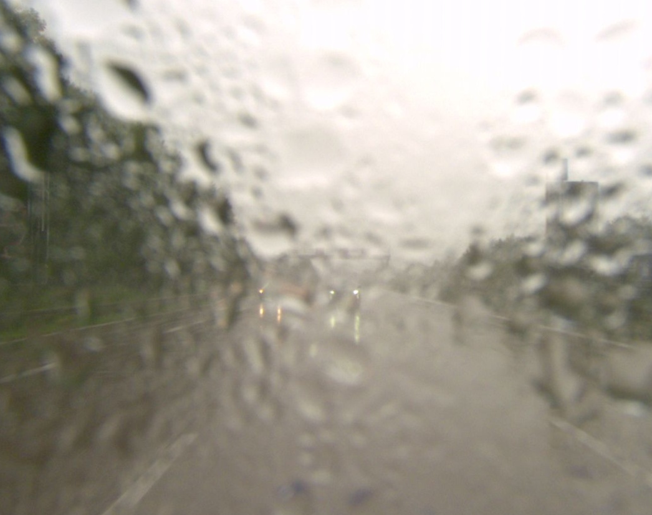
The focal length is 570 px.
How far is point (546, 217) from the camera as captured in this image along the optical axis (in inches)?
844

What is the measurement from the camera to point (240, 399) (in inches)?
314

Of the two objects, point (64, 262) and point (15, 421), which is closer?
point (15, 421)

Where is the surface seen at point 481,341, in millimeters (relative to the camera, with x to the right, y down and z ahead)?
(4084, 2219, 14649)

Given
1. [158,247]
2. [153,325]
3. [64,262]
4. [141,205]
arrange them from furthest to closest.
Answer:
[141,205] → [158,247] → [64,262] → [153,325]

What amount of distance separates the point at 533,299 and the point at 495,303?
11.8 ft

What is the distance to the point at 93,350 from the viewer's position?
14.5 meters

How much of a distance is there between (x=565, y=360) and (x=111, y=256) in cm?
3230

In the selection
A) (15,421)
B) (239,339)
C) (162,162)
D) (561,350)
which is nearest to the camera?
(15,421)

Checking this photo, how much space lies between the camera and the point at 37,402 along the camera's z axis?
8252 millimetres

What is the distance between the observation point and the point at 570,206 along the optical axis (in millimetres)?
21386

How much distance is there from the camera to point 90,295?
32.1 m

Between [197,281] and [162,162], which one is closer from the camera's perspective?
[197,281]

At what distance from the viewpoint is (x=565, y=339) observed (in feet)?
48.3

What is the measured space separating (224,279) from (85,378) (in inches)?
2400

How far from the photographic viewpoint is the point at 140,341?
54.0 feet

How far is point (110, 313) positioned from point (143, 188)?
30923 mm

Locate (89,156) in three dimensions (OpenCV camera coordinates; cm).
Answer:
(-1787, -753, 4383)

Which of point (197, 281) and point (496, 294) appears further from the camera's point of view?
point (197, 281)

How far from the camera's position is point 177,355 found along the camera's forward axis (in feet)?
43.1

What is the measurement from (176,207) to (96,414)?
55957 mm

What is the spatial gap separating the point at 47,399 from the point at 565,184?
19165 millimetres

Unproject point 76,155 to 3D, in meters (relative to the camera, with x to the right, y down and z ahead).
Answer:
(-18.84, -7.58, 43.87)
